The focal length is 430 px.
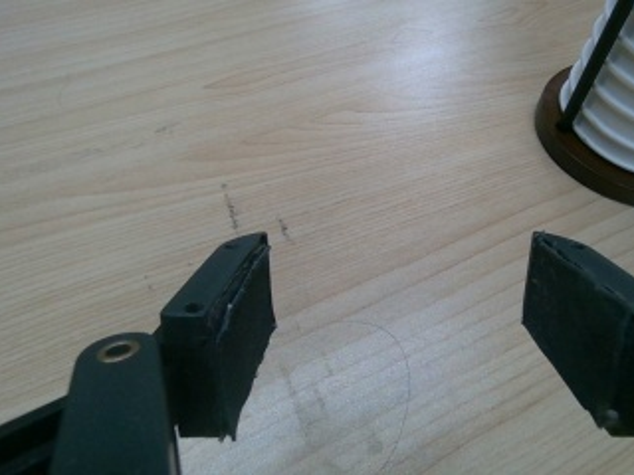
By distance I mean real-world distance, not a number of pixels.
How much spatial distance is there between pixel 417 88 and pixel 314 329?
0.163m

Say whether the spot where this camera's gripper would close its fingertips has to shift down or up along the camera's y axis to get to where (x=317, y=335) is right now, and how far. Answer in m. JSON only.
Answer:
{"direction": "down", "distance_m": 0.032}

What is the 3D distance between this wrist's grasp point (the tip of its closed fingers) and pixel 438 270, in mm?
83

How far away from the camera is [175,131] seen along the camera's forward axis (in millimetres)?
244

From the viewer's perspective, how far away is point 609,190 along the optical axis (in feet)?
0.659

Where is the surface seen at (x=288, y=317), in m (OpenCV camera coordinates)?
(-0.011, 0.033, 0.180)

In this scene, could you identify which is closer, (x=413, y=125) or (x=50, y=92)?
(x=413, y=125)

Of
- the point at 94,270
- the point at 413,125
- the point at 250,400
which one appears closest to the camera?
the point at 250,400

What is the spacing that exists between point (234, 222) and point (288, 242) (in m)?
0.028

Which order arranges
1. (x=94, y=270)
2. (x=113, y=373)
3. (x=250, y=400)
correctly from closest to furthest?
(x=113, y=373) < (x=250, y=400) < (x=94, y=270)

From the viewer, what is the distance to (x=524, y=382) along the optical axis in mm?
158

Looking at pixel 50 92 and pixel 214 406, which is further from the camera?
pixel 50 92

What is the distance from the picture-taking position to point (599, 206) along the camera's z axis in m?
0.201

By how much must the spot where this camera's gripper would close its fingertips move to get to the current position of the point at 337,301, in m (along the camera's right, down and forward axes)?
(-0.011, 0.020, 0.070)

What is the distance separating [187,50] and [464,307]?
23.7 cm

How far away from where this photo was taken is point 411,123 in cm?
23.9

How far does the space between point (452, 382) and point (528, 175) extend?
4.67 inches

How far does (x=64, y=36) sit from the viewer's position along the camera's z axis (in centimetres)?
29.9

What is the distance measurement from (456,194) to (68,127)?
8.43 inches

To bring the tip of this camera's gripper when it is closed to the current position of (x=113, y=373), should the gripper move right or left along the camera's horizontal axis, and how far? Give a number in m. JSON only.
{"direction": "left", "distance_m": 0.049}

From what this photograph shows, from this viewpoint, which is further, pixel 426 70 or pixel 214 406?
pixel 426 70

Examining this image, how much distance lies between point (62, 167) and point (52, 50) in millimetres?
110

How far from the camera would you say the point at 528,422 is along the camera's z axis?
0.493ft

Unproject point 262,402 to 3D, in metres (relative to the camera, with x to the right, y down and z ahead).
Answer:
(-0.020, 0.061, 0.162)

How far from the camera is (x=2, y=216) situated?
21.7 cm

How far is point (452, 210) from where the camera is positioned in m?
0.204

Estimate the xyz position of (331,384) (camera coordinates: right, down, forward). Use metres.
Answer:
(0.006, 0.056, 0.164)
